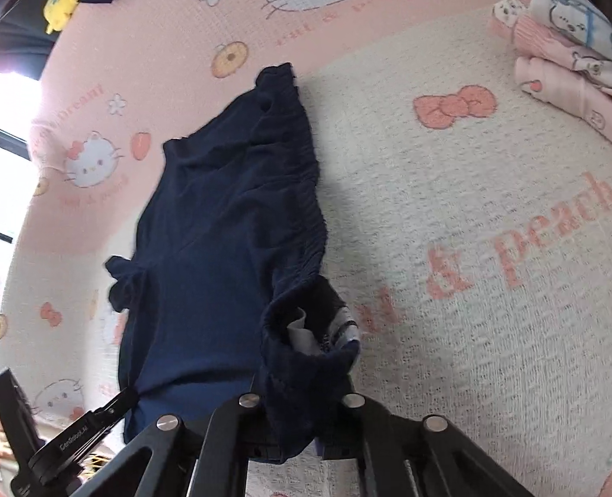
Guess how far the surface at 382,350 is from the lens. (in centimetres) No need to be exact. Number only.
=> 14
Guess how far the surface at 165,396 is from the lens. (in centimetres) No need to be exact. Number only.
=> 16
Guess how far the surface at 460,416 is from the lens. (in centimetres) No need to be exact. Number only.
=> 10
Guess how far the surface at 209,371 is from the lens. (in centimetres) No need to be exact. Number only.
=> 15
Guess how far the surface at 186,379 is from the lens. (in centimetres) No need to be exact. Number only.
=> 16
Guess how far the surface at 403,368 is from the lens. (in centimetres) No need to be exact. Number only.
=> 13
